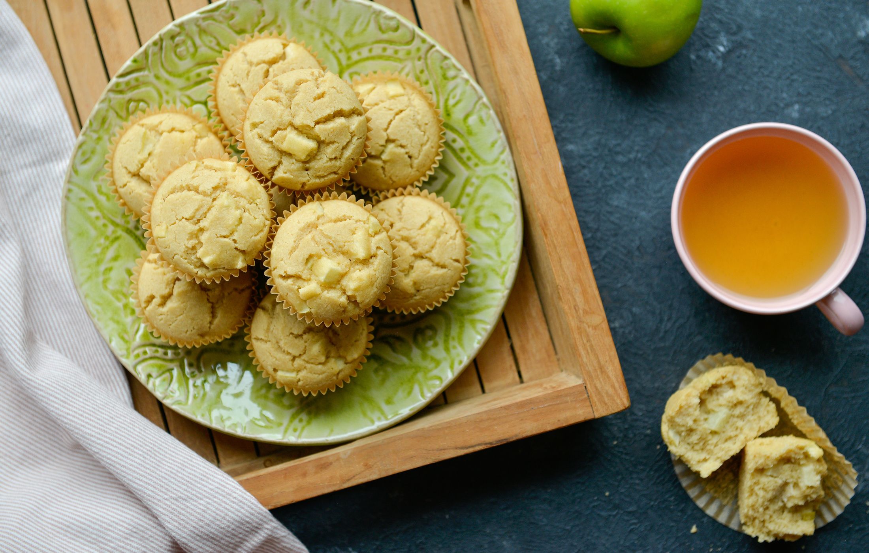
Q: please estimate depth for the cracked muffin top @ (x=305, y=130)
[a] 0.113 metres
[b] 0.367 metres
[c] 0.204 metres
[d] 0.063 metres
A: [b]
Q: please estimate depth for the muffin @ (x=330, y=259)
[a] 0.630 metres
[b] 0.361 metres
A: [b]
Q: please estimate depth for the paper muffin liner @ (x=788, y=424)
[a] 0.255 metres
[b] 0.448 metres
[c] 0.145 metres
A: [b]
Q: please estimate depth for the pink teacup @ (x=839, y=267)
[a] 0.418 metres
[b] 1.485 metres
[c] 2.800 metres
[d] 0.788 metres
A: [a]
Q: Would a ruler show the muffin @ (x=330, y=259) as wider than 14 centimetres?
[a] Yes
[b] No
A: [b]
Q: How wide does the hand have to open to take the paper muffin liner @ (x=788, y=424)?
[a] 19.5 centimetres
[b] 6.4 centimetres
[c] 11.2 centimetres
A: [c]
